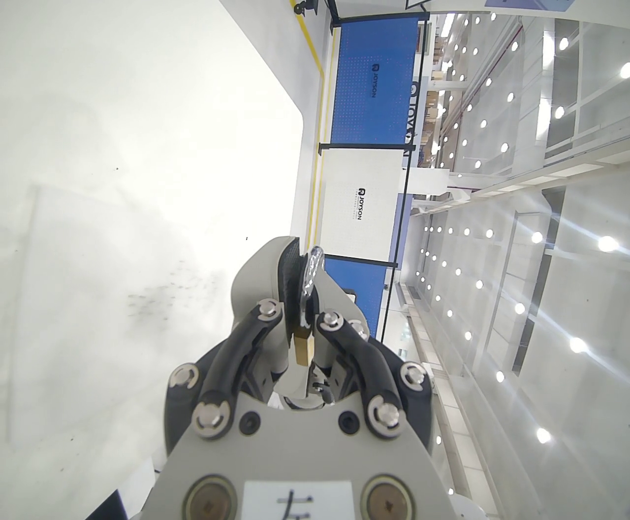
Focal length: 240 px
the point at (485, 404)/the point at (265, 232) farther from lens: The point at (485, 404)
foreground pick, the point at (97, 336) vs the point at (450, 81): The point at (97, 336)
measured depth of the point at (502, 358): 4.3 meters
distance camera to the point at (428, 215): 6.6 meters
